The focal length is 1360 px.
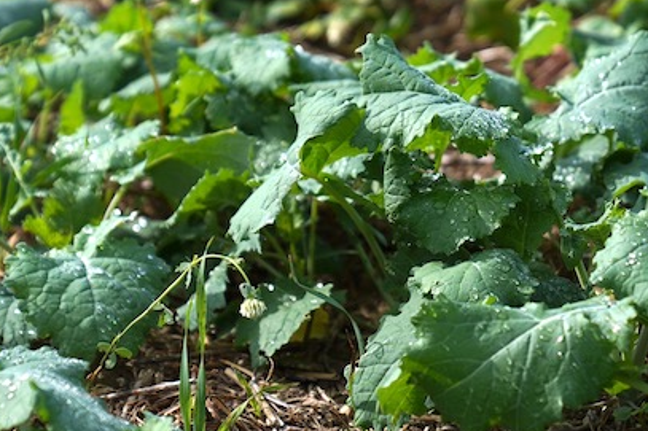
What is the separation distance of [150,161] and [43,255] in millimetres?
354

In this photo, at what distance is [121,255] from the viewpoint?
9.14 feet

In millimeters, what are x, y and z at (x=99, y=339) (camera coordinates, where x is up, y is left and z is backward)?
(-234, 421, -2596)

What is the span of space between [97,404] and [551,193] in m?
0.96

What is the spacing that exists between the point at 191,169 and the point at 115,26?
62 centimetres

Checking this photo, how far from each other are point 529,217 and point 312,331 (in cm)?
54

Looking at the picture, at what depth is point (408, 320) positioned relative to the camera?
8.23ft

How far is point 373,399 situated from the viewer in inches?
97.1

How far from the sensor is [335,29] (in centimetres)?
398

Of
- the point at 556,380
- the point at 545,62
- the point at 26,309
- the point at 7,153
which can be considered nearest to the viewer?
the point at 556,380

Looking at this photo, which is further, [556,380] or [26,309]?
[26,309]

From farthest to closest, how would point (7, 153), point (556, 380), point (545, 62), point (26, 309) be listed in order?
point (545, 62) > point (7, 153) > point (26, 309) > point (556, 380)

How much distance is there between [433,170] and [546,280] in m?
0.33

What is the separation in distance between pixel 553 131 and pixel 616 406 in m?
0.59

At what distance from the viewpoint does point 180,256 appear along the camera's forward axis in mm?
3011

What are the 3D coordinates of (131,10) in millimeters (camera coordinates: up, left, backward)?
(517, 483, -3481)

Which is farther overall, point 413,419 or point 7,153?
point 7,153

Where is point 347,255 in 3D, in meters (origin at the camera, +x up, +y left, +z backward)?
(-0.09, -0.05, -3.07)

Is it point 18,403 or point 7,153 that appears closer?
point 18,403

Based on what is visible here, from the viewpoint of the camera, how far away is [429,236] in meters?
2.60

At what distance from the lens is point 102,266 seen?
2.70 meters

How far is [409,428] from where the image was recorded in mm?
2628

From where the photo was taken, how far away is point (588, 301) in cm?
236
